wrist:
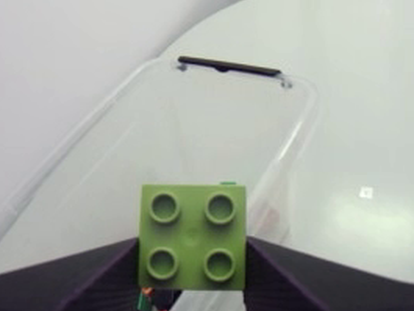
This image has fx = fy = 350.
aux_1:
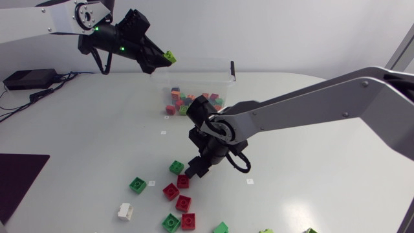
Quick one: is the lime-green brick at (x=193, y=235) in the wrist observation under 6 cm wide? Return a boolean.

True

